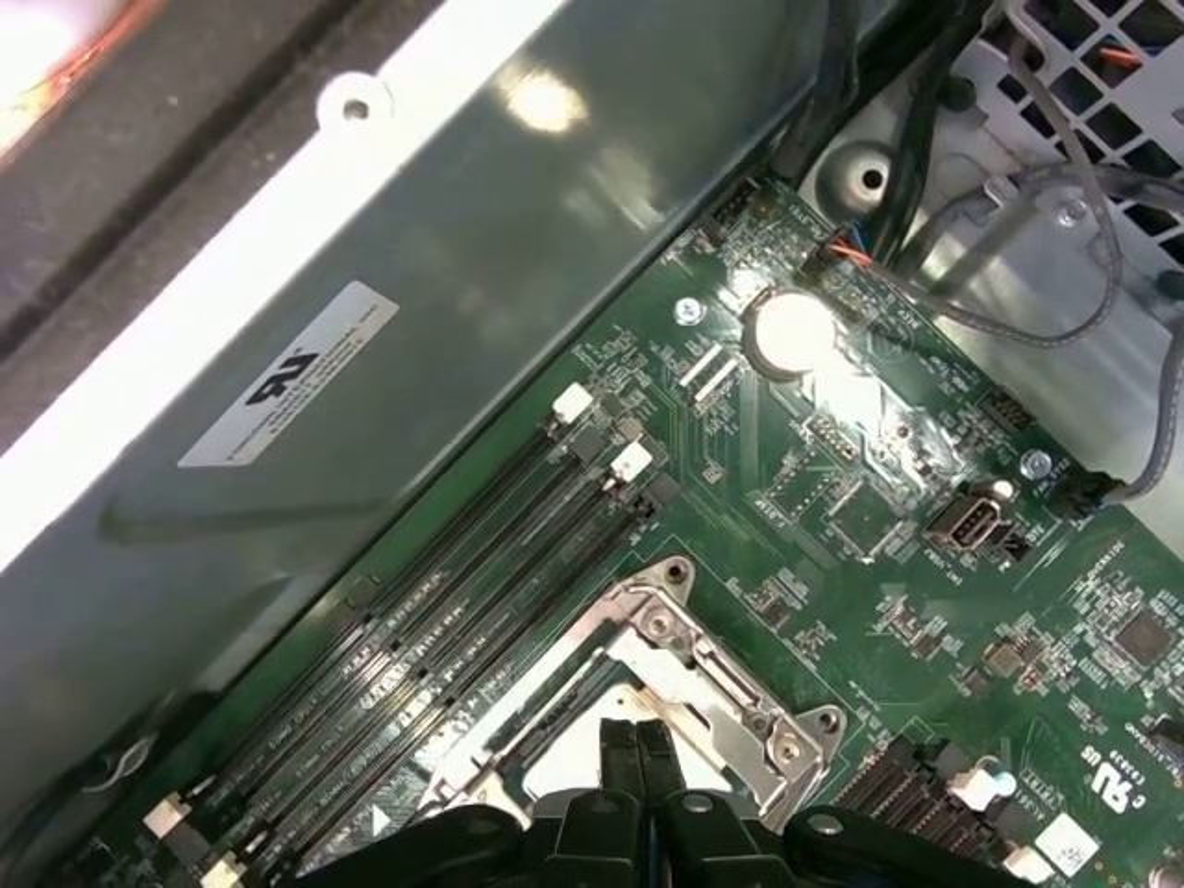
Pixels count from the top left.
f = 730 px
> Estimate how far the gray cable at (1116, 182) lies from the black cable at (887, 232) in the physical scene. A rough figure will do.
around 57 mm
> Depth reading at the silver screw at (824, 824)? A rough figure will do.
around 101 mm
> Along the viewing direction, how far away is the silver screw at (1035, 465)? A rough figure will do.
around 193 mm
